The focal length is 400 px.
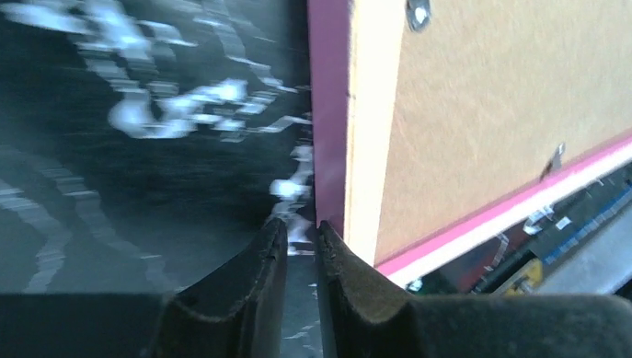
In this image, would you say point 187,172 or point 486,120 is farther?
point 486,120

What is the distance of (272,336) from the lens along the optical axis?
118 millimetres

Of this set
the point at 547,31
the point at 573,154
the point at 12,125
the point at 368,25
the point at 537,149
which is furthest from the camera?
the point at 573,154

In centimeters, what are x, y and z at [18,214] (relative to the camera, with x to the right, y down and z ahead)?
(-7.4, 0.9, 9.6)

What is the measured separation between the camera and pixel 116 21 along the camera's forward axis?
0.270 feet

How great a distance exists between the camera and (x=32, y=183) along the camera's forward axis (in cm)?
9.3

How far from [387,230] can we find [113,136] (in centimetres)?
12.9

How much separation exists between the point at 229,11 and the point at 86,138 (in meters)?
0.046

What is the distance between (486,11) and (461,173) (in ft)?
0.263

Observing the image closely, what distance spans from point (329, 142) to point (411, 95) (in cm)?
3.6

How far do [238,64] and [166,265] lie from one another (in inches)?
2.83

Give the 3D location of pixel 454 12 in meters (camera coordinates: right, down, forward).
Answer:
(0.046, -0.055, 0.131)

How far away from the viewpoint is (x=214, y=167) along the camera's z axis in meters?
0.118

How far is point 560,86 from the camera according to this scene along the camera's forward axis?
19.8 cm

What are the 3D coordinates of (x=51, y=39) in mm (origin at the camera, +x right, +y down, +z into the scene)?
(-54, -28, 78)

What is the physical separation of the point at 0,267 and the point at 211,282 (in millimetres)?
63

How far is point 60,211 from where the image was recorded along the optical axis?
10.1 centimetres

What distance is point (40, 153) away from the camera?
0.090 metres

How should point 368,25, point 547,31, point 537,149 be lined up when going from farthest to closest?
point 537,149
point 547,31
point 368,25

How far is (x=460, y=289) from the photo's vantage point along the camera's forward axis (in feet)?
0.997

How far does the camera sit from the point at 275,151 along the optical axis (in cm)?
12.7

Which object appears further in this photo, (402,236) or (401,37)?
(402,236)

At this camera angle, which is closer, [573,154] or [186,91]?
[186,91]
